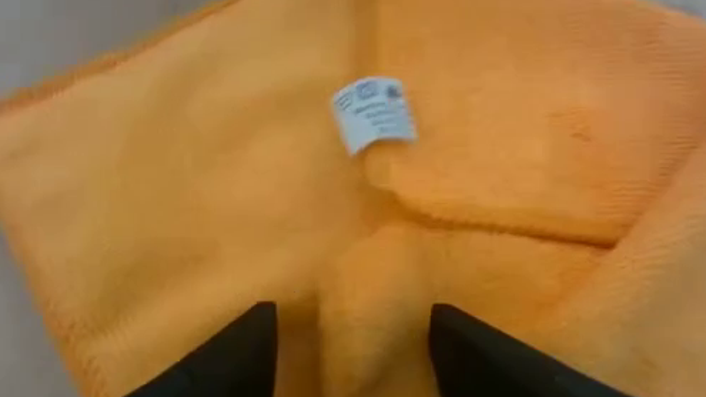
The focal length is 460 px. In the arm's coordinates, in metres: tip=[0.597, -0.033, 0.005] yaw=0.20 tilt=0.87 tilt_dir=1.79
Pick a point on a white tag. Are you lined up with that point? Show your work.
White tag: at (372, 113)
Spot straight below the gripper: (362, 332)
Offset right in the picture ≈ 0.005 m
Offset up in the picture ≈ 0.062 m
Picture right, in the arm's axes = (cos(yaw), sin(yaw)) = (cos(0.20), sin(0.20)) = (0.980, 0.199)
Picture up, in the arm's axes = (-sin(yaw), cos(yaw)) = (-0.199, 0.980)
Move = offset right × picture right + offset up × picture up = 0.005 × (0.980, 0.199) + 0.062 × (-0.199, 0.980) = (-0.007, 0.062) m
New position = tip + move = (0.597, -0.033) + (-0.007, 0.062) = (0.590, 0.029) m
Distance to move = √((-0.007)² + 0.062²) = 0.062 m
Lined up (within 0.02 m)? 0.062 ≥ 0.02, so no
